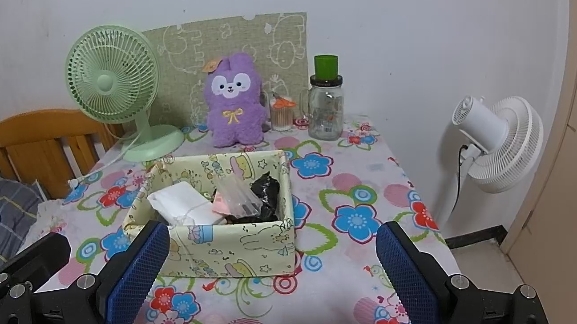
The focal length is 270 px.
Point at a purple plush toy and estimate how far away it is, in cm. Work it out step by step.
Position in the image: (235, 118)
Opposite edges: (207, 102), (259, 97)
Apparent size = sqrt((259 - 207)^2 + (102 - 97)^2) = 52 px
Actual size ≈ 12.1 cm
Depth = focal length * actual size / apparent size = 270 * 12.1 / 52 = 62.8 cm
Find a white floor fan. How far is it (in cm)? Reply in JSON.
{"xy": [505, 134], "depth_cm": 52.2}
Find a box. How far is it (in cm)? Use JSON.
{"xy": [243, 250], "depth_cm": 28.2}
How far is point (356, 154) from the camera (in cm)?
54.8
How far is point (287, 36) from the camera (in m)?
0.633
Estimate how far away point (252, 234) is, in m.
0.266
